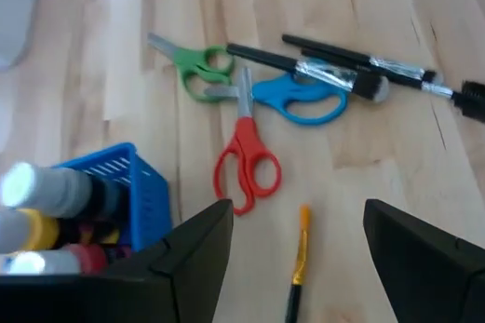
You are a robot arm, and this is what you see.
Prompt: Determine how far the end effector tips are from the blue basket located at column 114, row 164. [cm]
Response: about 17.8 cm

Prompt: How far do the fingertips need to slide left or right to match up with the white cap located at column 54, row 262? [cm]
Response: left 13.0 cm

Prompt: Question for the scene: gripper goes 2 cm ahead in its facing direction — is the white cap located at column 54, row 262 still beyond it?
Response: yes

